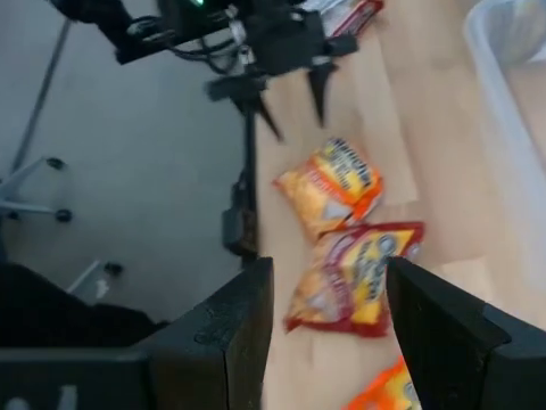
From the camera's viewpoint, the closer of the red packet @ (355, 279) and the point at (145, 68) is the red packet @ (355, 279).
